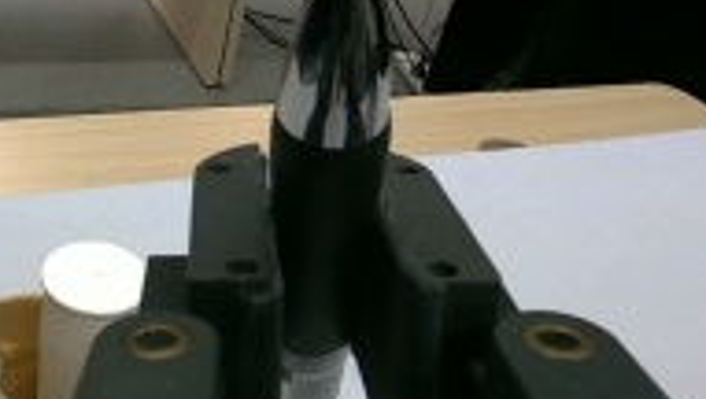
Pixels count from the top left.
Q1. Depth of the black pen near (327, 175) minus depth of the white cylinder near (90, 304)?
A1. -9.6 cm

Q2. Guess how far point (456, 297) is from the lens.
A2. 8.0 cm

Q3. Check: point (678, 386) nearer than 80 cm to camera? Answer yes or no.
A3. yes

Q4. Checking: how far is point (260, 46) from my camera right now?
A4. 203.8 cm

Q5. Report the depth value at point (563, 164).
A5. 51.5 cm

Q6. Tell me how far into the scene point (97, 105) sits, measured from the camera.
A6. 166.3 cm

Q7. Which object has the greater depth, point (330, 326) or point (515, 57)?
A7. point (515, 57)

